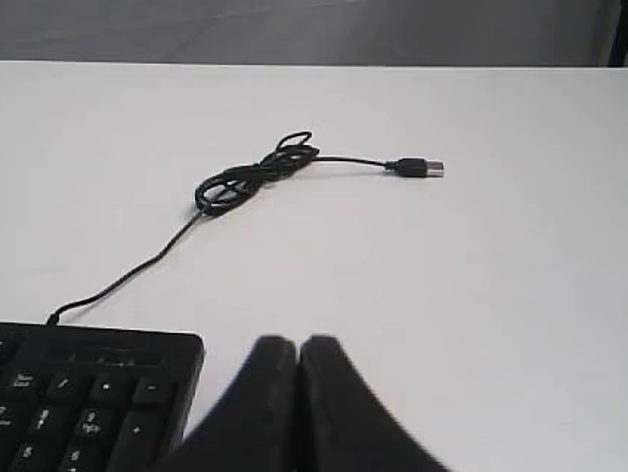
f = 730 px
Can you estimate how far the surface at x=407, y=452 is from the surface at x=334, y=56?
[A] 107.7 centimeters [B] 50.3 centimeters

[A] 107.7 centimeters

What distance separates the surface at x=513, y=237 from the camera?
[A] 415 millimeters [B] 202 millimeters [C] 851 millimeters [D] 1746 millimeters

[A] 415 millimeters

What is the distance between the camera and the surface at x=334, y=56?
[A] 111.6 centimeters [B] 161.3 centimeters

[A] 111.6 centimeters

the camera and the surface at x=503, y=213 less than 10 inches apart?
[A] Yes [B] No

[B] No

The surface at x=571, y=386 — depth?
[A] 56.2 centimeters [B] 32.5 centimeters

[B] 32.5 centimeters

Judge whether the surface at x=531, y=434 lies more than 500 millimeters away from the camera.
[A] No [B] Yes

[A] No

